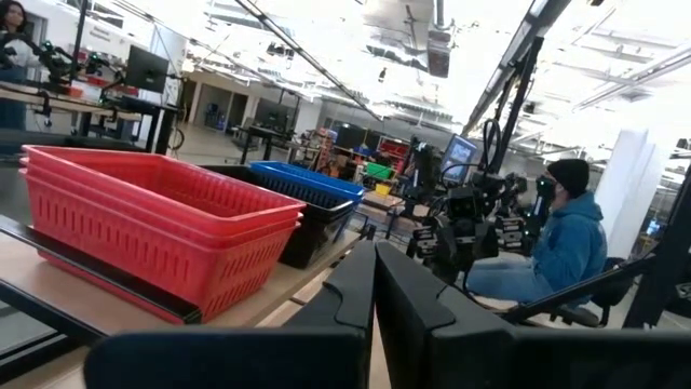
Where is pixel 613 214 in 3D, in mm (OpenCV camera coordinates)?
(2533, 159, 3296)

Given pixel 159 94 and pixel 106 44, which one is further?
pixel 106 44

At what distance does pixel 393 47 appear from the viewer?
12.486 feet

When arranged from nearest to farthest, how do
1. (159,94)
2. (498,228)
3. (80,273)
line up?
1. (80,273)
2. (498,228)
3. (159,94)

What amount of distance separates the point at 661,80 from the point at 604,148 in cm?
77.4

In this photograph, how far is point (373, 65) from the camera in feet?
12.825

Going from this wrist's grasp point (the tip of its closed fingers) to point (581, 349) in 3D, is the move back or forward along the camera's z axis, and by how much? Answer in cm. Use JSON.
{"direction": "back", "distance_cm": 7.4}

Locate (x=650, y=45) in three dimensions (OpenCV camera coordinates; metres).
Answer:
(2.701, -1.355, 3.090)

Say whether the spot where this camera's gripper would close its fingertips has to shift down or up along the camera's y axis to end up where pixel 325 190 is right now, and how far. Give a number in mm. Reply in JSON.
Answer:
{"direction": "up", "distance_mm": 28}

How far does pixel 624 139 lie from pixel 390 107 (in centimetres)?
237.2

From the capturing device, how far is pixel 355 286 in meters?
0.074

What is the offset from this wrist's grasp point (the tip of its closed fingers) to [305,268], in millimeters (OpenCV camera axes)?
(-53, 51, 238)

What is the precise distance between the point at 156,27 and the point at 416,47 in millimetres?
2661

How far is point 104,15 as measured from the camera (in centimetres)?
313.3

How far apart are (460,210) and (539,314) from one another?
0.338 m

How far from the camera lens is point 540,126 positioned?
3977 millimetres

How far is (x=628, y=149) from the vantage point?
333.7cm

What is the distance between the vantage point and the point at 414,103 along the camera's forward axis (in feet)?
13.275

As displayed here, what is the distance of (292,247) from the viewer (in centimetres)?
34.0

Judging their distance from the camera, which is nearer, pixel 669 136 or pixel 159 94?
pixel 159 94

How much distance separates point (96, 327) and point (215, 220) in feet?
0.293

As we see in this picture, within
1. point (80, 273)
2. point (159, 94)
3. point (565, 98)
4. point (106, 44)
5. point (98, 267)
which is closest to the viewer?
point (98, 267)

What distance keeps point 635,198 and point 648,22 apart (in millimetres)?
1509

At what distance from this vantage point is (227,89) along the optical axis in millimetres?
3737

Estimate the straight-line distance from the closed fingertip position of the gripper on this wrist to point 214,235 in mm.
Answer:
107

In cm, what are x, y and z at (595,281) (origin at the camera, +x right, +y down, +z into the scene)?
(49.5, 16.7, 69.2)

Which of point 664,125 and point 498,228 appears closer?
point 498,228
